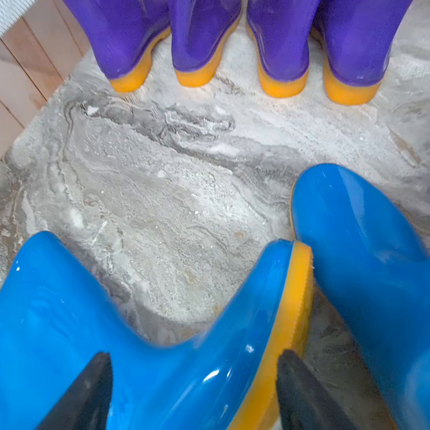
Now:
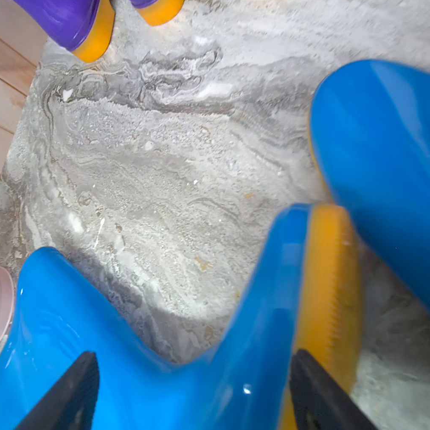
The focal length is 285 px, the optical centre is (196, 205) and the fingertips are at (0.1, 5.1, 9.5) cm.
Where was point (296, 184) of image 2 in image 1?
[275, 234]
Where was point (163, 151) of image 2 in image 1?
[173, 181]
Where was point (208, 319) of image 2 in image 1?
[187, 322]
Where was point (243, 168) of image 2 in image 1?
[237, 212]
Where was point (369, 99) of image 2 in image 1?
[337, 188]
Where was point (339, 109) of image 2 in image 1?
[315, 191]
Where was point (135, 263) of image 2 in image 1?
[129, 265]
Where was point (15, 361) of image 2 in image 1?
out of view
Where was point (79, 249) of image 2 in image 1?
[75, 241]
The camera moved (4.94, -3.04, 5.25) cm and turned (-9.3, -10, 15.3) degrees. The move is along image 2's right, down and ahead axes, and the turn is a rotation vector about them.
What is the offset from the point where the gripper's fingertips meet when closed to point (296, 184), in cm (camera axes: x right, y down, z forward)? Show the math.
Same point in image 1: (275, 234)
Lens distortion: small
Corrected for the turn = (275, 234) rotated by (9.3, 10, -15.3) degrees = (331, 158)
Disparity in x = 331 - 296 = 35 px
Pixels from centre = 331 - 196 = 135 px
Depth = (focal length · move right - pixels from centre · move ahead) / disparity = (285 · 4.94 - 135 · 5.25) / 35 = (1407.9 - 708.75) / 35 = 699.15 / 35 = 20.0 cm
Right of the camera = (x - centre x) · depth / focal length = (296 - 196) · 20.0 / 285 = 7.0 cm
Down from the camera = (y - centre y) · depth / focal length = (184 - 205) · 20.0 / 285 = -1.5 cm
Offset = (right, down, depth) - fingertips = (7.0, -1.5, 20.0) - (0.1, 5.1, 9.5) = (6.9, -6.6, 10.5) cm
Would the fingertips close on that exact spot? no
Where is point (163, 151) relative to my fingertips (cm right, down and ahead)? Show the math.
Same point in image 1: (173, 181)
Lens distortion: small
Corrected for the turn = (173, 181) rotated by (9.3, 10, -15.3) degrees = (210, 134)
Disparity in x = 210 - 163 = 47 px
Pixels from centre = 210 - 196 = 14 px
Depth = (focal length · move right - pixels from centre · move ahead) / disparity = (285 · 4.94 - 14 · 5.25) / 47 = (1407.9 - 73.5) / 47 = 1334.4 / 47 = 28.4 cm
Right of the camera ≈ -3.3 cm
Down from the camera ≈ -5.1 cm
Offset = (right, down, depth) - fingertips = (-3.3, -5.1, 28.4) - (0.1, 5.1, 9.5) = (-3.4, -10.2, 18.9) cm
Would the fingertips close on that exact spot? no
